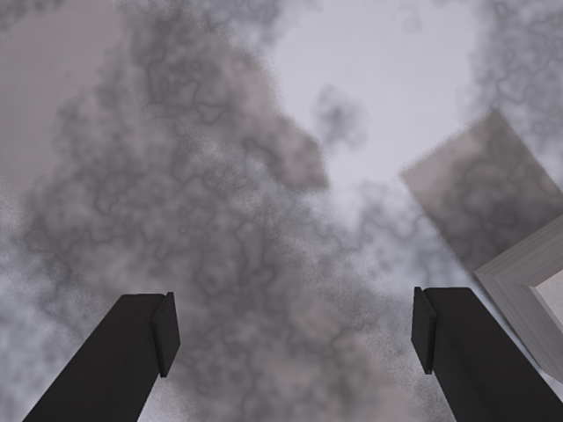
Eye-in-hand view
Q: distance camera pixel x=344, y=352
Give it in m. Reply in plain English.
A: Pixel x=344, y=352 has a depth from the camera of 0.175 m.
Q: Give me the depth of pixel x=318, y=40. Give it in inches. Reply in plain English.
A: The estimated depth of pixel x=318, y=40 from the camera is 7.2 in.
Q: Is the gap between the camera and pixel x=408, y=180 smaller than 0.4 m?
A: yes
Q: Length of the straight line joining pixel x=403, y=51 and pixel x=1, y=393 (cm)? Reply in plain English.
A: The 3D distance between pixel x=403, y=51 and pixel x=1, y=393 comes to 23.3 cm.
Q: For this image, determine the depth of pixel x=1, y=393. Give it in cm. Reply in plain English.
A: In this image, the depth of pixel x=1, y=393 is roughly 18.8 cm.
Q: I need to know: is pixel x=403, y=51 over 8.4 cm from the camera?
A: yes
